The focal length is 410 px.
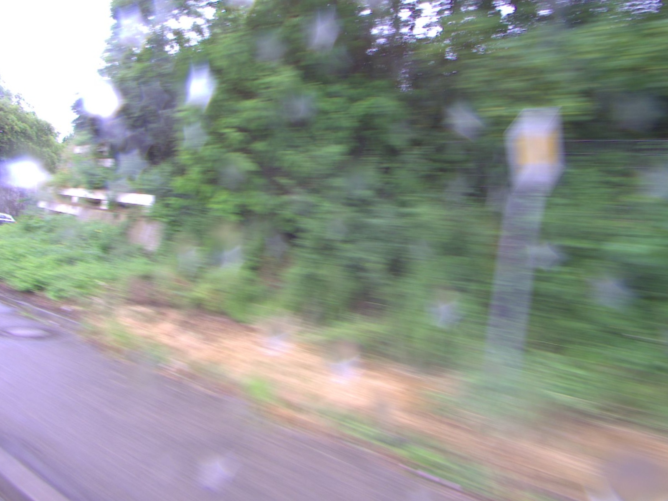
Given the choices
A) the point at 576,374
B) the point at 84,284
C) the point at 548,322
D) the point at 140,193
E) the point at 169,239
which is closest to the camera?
the point at 576,374

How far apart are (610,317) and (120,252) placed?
9.13m

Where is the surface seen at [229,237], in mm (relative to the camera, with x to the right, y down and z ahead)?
(-2004, -243, 7797)

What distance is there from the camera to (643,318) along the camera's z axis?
4.17 m

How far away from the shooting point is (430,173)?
19.8 feet

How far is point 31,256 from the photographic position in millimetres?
9112

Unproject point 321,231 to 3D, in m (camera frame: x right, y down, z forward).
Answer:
(-0.19, -0.28, 6.14)

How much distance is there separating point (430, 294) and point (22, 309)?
265 inches

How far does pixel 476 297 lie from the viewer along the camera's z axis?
527 cm

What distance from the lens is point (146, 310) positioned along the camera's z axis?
6.41 metres

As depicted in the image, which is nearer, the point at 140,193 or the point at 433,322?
the point at 433,322

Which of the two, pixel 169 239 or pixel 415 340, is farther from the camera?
pixel 169 239

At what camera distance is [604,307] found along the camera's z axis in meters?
4.49

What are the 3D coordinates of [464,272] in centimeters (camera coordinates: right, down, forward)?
(165, 27, 528)

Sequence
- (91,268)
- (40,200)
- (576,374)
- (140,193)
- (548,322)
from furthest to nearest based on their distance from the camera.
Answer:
(40,200)
(140,193)
(91,268)
(548,322)
(576,374)

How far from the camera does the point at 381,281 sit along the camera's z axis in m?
5.32

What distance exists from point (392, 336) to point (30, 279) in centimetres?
678

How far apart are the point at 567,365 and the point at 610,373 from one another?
63cm

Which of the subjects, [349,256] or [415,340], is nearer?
[415,340]

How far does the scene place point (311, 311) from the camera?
6097mm

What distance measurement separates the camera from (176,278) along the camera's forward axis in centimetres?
682

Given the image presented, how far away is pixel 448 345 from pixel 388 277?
1608 mm

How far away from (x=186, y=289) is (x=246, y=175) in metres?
2.15
